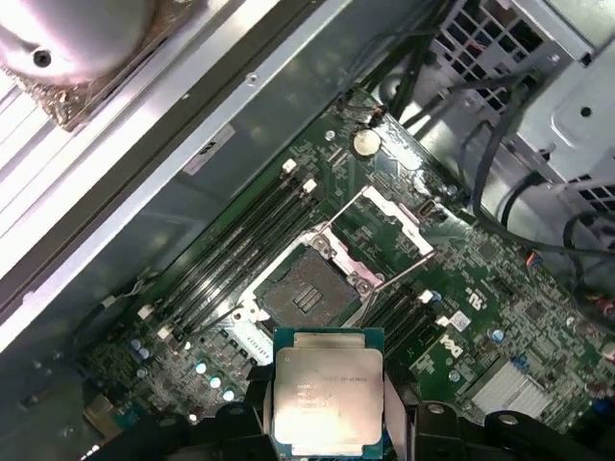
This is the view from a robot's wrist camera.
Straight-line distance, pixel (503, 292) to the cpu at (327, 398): 7.9 inches.
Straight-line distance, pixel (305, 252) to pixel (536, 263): 7.0 inches.
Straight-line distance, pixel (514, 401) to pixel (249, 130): 10.6 inches.
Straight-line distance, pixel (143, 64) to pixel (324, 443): 12.4 inches.
